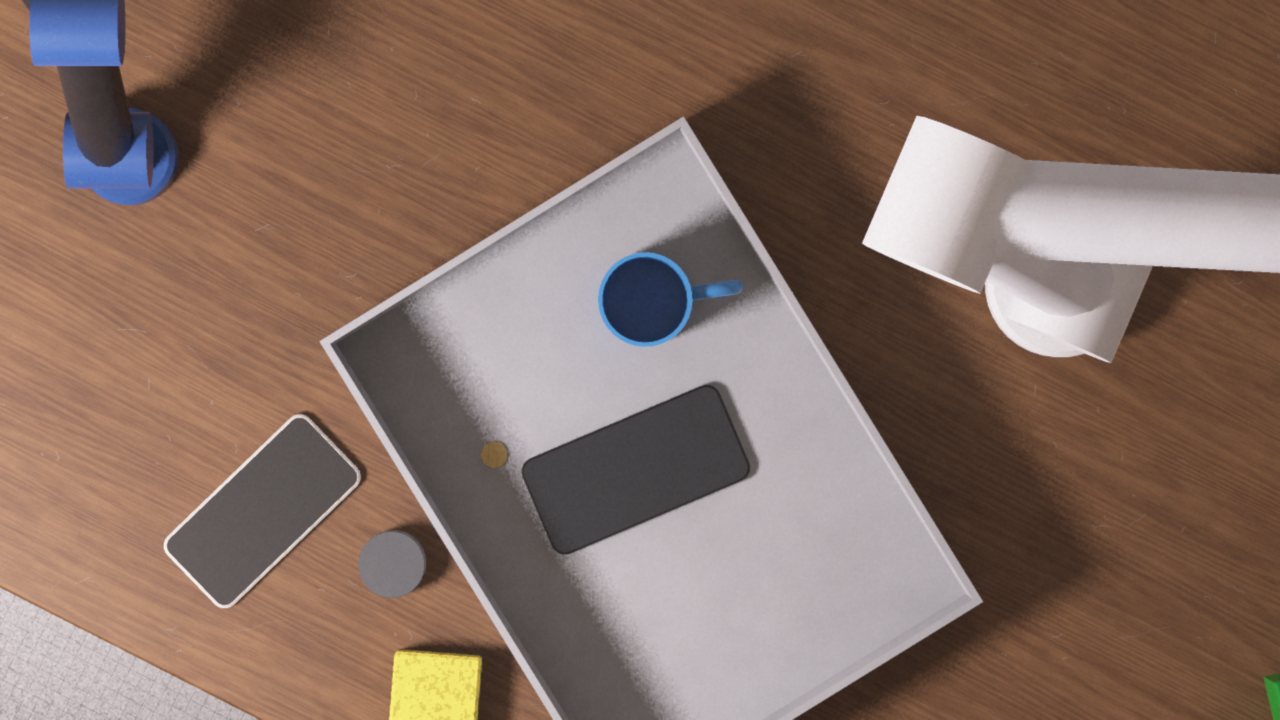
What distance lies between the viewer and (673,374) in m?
3.560

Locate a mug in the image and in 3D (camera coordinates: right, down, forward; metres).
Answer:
(651, 298), at (0.008, -0.044, 3.555)

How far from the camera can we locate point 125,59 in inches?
140.21

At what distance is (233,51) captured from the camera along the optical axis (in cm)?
356.1

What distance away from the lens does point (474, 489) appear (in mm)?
3560

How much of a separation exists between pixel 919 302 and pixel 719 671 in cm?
30.1

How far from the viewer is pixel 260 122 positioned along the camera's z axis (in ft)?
11.685

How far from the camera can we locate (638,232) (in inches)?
140.12

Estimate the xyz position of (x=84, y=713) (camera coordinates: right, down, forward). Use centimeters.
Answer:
(-50.0, 31.8, 447.7)

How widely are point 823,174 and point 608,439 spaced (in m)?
0.244

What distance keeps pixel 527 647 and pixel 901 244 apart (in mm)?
609

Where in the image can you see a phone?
[635,469]

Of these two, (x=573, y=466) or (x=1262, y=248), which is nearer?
(x=1262, y=248)

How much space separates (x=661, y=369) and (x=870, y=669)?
0.872ft

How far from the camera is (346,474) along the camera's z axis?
139.96 inches

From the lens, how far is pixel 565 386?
3560 millimetres

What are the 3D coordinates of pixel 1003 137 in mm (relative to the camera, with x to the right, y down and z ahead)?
(260, -159, 3562)

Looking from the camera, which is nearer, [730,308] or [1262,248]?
[1262,248]
